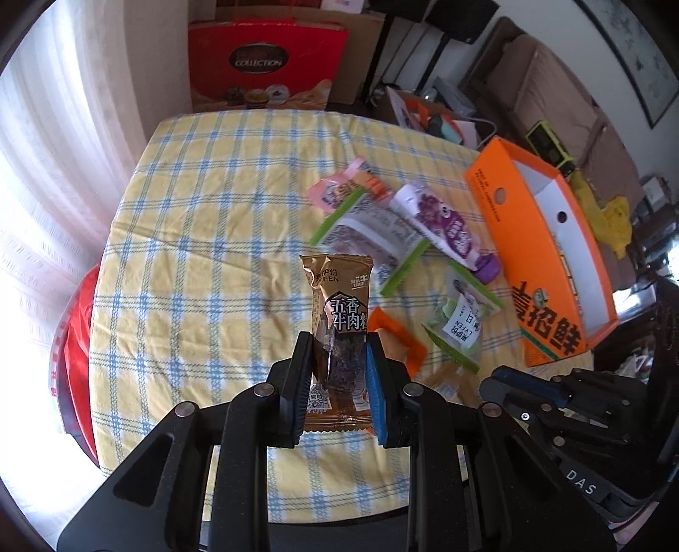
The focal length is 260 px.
How far into the scene is the spot at pixel <270, 319>, counting from the camera? Give it in mm. 171
The spot at pixel <433, 254>: how much farther than the spot at pixel <112, 275>? Give it in mm. 75
What's the 3D distance the spot at pixel <194, 323> to the spot at pixel <112, 275>? Give it in mm. 89
nearer the camera? the spot at pixel <161, 151> or the spot at pixel <208, 423> spot at pixel <208, 423>
